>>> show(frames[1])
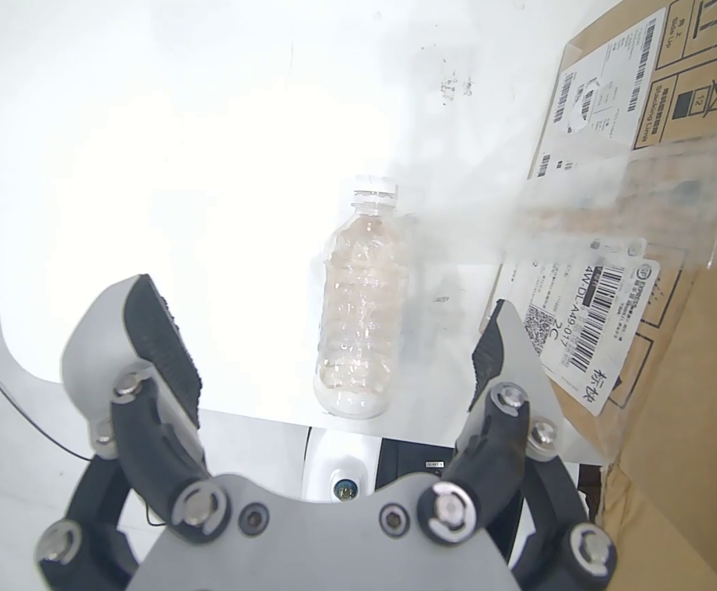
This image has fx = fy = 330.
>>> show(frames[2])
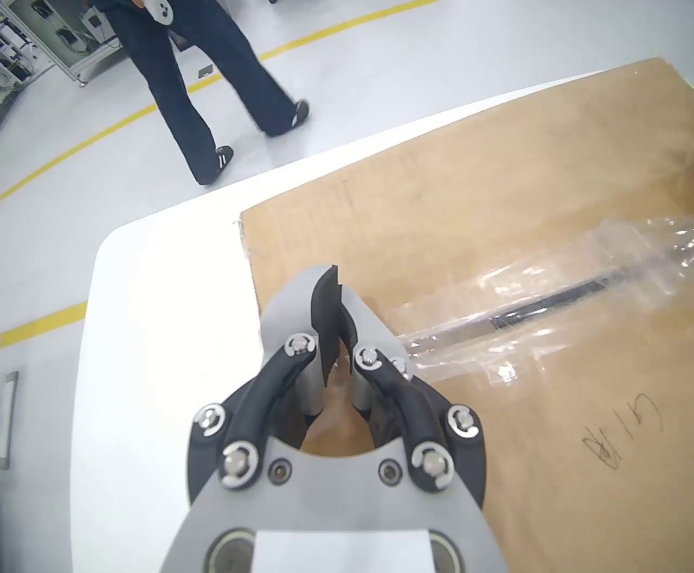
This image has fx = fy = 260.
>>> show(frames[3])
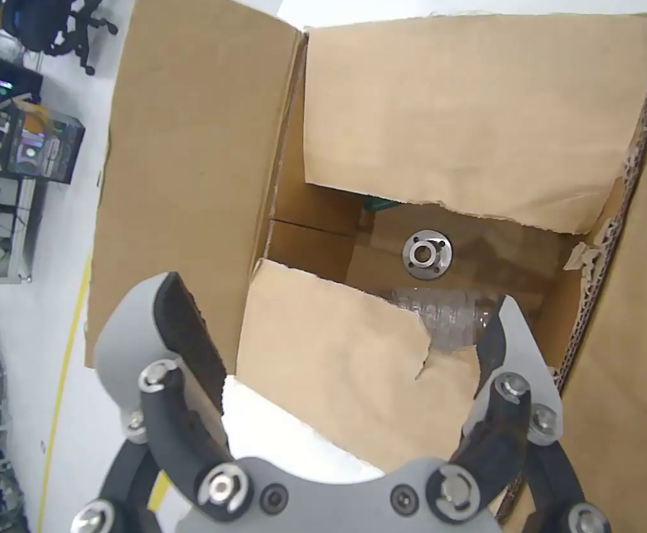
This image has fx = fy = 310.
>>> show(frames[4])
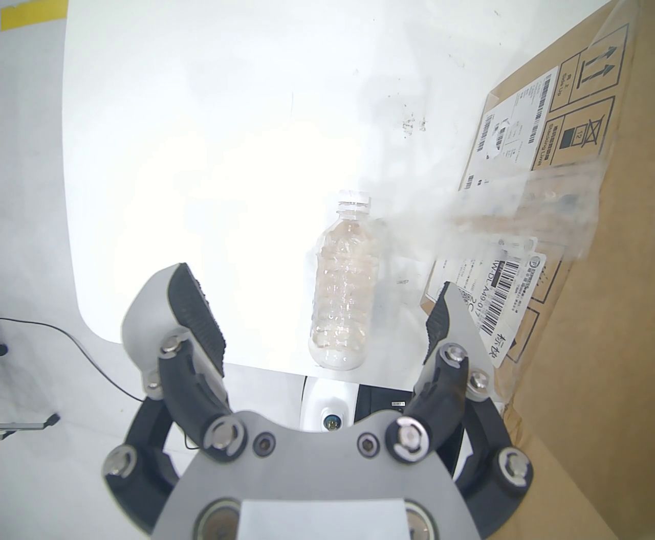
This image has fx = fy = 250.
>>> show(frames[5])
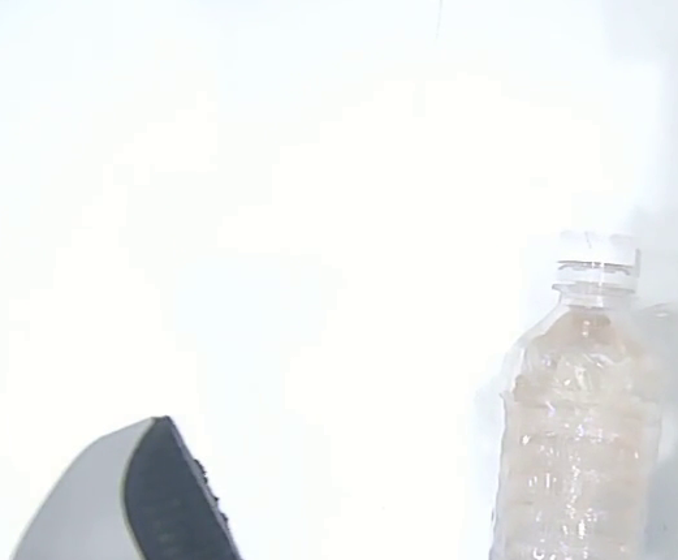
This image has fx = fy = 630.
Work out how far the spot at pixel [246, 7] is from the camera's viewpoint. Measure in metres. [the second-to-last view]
0.225 metres
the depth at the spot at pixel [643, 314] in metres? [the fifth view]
0.252 metres
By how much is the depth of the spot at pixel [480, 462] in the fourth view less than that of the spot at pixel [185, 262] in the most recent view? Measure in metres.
0.252 metres
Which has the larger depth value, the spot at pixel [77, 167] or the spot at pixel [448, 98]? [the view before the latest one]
the spot at pixel [77, 167]
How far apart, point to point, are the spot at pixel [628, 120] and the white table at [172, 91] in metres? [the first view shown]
0.304 metres
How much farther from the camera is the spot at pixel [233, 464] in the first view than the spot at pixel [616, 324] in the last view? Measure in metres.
0.846 metres
